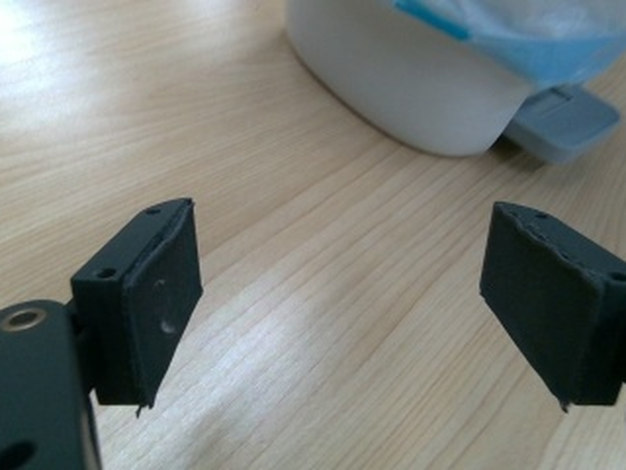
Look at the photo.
Query: In terms of depth, which comes first from the camera: the surface at x=63, y=230 or the surface at x=308, y=26?
Result: surface at x=63, y=230
Query: What's the camera depth reading for the surface at x=431, y=94? (in centimetres) Just the number.
Result: 21.0
Query: What's the length of the vector from the surface at x=611, y=40 to the surface at x=308, y=26? (in centimetres) Just the number.
Result: 15.6
